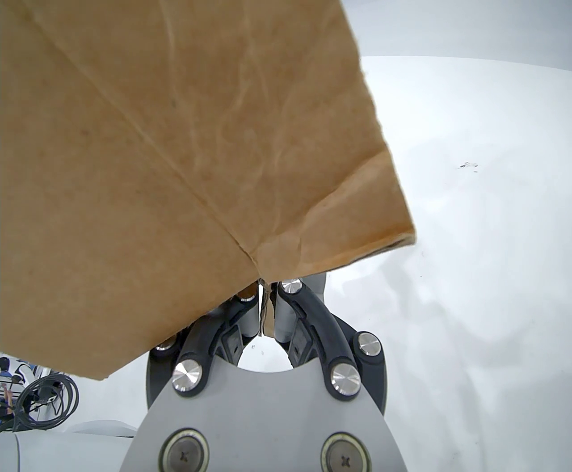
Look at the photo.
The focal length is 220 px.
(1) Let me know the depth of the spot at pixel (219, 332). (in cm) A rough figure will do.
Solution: 8 centimeters from the camera.
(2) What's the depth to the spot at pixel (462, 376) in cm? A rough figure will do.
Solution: Around 14 centimeters.
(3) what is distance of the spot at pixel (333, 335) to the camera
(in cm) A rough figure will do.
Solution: Roughly 7 centimeters.
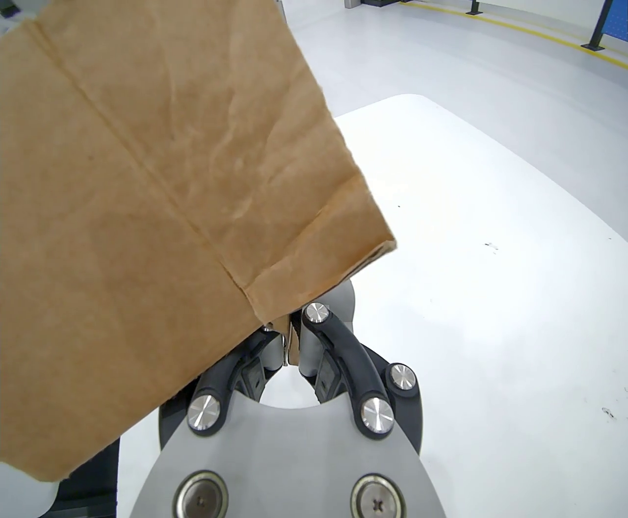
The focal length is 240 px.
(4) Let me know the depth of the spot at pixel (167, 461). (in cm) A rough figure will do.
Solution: 5 centimeters from the camera.
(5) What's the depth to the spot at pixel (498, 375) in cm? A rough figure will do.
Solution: Around 19 centimeters.
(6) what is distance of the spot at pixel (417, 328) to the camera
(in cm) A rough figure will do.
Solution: Roughly 23 centimeters.
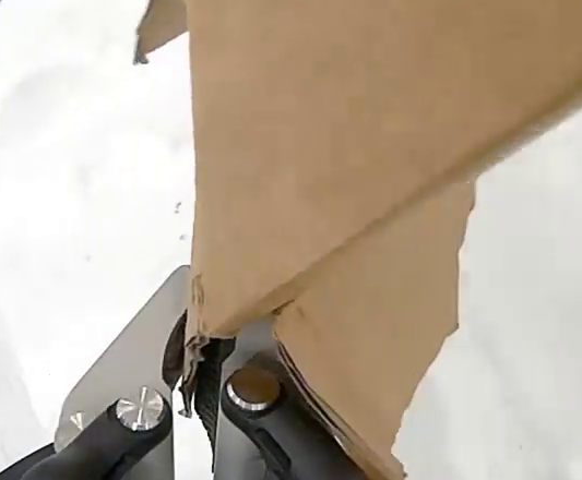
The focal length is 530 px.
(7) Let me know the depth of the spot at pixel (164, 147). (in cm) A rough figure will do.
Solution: 34 centimeters from the camera.
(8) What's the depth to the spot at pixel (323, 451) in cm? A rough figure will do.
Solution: Around 8 centimeters.
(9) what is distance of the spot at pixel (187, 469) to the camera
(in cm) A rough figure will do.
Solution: Roughly 26 centimeters.
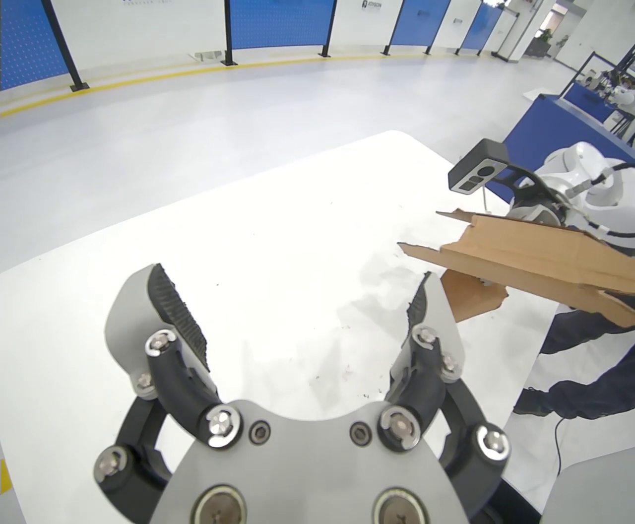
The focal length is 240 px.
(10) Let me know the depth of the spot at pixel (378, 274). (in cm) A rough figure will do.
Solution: 41 centimeters from the camera.
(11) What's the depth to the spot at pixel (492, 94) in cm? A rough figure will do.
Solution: Around 344 centimeters.
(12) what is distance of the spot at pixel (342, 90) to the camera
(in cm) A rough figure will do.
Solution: Roughly 248 centimeters.
